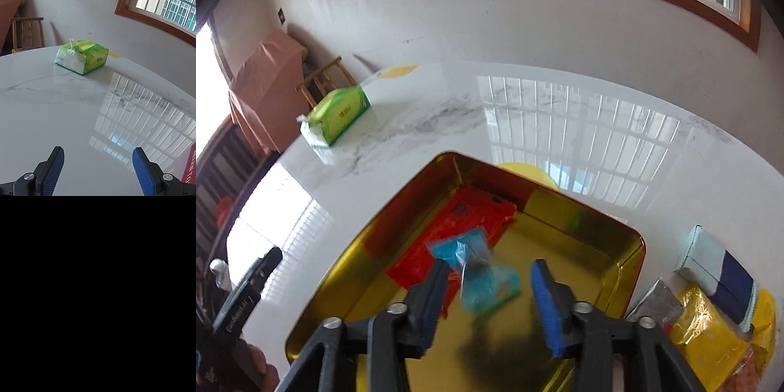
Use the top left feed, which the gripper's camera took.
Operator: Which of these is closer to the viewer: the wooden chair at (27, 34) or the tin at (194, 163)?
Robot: The closer one is the tin.
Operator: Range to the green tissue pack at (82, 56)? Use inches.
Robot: I'd estimate 12.8 inches.
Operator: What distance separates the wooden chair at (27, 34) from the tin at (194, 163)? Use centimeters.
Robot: My estimate is 166.3 centimeters.
